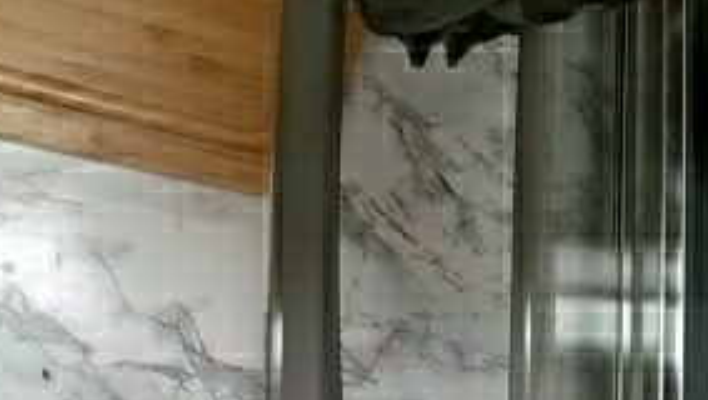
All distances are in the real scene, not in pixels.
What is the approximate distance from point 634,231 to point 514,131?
6.7 cm

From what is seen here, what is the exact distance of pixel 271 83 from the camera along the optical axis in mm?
301

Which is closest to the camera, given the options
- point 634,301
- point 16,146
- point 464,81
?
point 16,146

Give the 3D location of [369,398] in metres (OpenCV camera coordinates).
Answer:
(0.006, 0.082, 0.323)

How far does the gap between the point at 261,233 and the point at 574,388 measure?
6.07 inches

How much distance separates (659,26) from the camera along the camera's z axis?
1.047 feet

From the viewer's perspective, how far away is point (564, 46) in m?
0.36

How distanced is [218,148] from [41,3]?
8.4cm

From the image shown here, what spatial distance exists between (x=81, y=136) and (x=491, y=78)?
179 mm

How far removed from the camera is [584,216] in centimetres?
35.7

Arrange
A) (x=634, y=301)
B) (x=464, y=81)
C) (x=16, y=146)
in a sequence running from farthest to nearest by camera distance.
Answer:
(x=464, y=81) → (x=634, y=301) → (x=16, y=146)

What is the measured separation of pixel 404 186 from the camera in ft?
1.10

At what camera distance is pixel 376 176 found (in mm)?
332

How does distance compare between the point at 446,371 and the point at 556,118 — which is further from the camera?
the point at 556,118

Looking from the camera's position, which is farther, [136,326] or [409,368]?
[409,368]

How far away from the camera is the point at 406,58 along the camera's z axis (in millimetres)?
338

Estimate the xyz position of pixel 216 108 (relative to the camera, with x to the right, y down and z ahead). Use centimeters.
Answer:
(-5.3, -3.5, 29.5)

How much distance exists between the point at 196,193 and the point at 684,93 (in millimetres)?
197

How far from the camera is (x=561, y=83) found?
35.9cm

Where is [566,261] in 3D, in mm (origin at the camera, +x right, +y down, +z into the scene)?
(95, 27, 353)

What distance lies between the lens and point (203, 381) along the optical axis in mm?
305

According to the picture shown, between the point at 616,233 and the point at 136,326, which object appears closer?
the point at 136,326

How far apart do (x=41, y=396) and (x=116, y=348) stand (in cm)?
3.2
